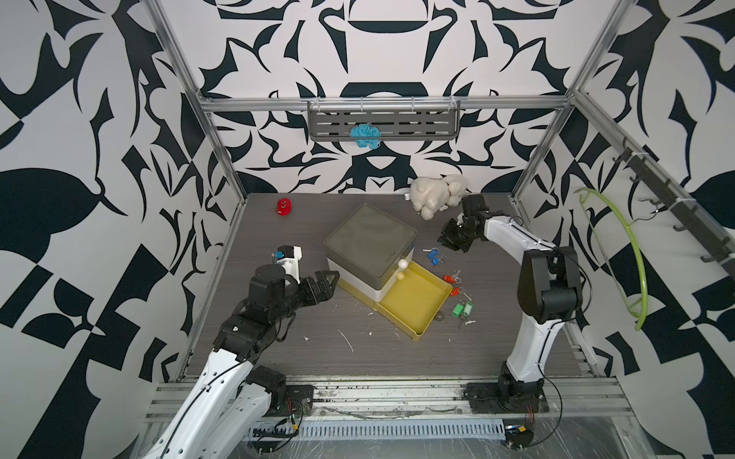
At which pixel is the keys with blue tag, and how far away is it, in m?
(432, 253), 1.049 m
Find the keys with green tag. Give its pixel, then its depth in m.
(459, 308), 0.914 m
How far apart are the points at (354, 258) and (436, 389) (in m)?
0.415
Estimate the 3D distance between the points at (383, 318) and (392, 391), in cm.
19.6
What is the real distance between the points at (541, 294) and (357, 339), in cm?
52.3
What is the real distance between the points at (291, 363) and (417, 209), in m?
0.703
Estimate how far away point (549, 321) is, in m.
0.552
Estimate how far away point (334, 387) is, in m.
0.781
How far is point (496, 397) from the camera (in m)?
0.740
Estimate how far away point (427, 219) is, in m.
1.129
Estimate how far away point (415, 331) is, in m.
0.817
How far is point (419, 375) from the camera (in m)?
0.799
